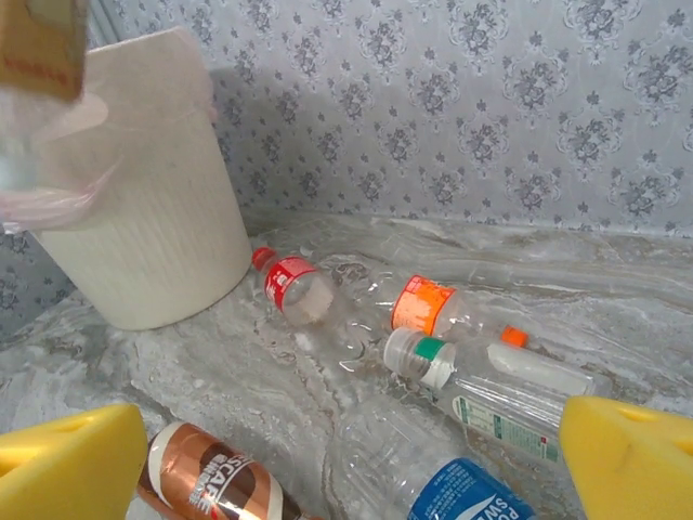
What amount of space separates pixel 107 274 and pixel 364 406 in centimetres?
32.1

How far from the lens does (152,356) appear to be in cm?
48.0

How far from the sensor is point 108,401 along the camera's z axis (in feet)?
1.43

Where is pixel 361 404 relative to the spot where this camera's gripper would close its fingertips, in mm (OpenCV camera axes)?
(10, 89, 271)

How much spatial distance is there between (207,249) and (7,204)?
0.20 metres

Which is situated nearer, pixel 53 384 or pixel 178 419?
pixel 178 419

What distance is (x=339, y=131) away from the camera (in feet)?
2.02

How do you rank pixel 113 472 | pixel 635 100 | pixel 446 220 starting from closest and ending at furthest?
pixel 113 472
pixel 635 100
pixel 446 220

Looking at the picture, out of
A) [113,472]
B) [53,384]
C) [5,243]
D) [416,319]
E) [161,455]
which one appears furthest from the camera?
[5,243]

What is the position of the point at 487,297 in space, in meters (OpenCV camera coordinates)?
(0.145, 0.038, 0.439)

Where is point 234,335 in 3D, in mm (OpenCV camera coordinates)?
(-129, 85, 481)

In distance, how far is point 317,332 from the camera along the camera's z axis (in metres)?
0.45

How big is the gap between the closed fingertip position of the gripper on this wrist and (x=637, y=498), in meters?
0.05

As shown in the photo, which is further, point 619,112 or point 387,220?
point 387,220

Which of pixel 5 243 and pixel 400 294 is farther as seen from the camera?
pixel 5 243

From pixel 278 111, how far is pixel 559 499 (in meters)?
0.59

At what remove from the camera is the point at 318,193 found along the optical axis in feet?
2.32

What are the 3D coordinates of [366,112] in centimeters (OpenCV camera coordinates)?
(2.5, -20.3, 57.8)

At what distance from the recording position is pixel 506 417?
0.28m

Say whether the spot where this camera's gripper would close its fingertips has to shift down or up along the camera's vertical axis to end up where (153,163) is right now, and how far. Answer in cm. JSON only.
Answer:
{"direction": "up", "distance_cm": 13.4}

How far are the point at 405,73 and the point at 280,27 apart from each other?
187 mm

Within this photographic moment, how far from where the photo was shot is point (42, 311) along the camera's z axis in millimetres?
675

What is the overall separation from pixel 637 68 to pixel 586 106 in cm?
5.3

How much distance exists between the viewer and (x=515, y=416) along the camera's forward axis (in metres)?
0.28

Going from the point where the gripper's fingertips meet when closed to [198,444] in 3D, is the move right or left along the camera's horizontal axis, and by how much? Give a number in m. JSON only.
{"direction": "left", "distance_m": 0.105}

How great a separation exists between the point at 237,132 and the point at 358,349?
471 millimetres

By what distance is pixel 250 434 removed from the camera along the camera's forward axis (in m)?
0.36
